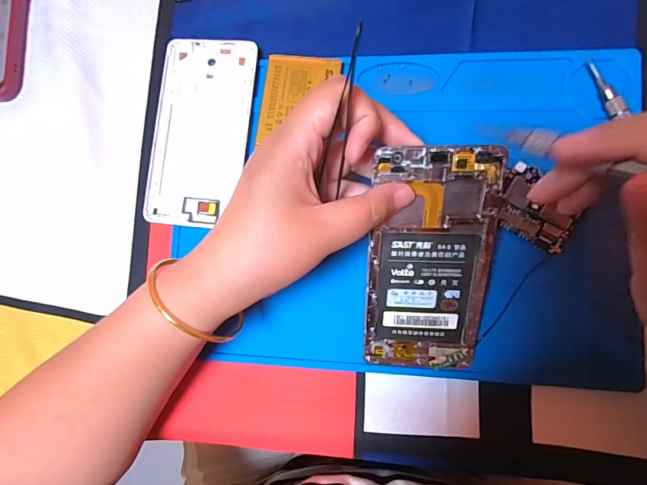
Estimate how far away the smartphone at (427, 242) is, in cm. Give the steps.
Edges: (440, 146), (429, 368)
Actual size parallel to the image plane ≈ 13.4 cm
Apparent size = sqrt((440 - 429)^2 + (368 - 146)^2) = 222 px
Focal length ≈ 400 px
Distance = focal length * actual size / apparent size = 400 * 13.4 / 222 = 24.1 cm
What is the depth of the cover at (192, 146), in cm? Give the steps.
Edges: (215, 39), (188, 226)
Actual size parallel to the image plane ≈ 14.4 cm
Apparent size = sqrt((215 - 188)^2 + (226 - 39)^2) = 189 px
Distance = focal length * actual size / apparent size = 400 * 14.4 / 189 = 30.5 cm
